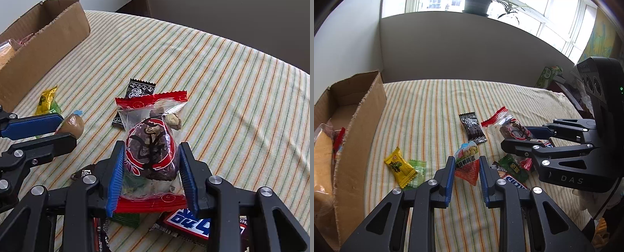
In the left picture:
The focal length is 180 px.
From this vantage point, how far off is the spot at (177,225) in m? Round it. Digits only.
0.10

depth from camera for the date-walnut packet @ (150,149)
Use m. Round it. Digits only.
0.11

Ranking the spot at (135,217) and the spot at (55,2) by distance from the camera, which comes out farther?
spot at (55,2)

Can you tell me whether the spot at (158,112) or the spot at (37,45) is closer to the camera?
spot at (158,112)

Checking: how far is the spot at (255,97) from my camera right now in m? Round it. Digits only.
0.16

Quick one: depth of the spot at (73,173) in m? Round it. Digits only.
0.14

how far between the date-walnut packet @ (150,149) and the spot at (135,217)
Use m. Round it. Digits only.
0.06

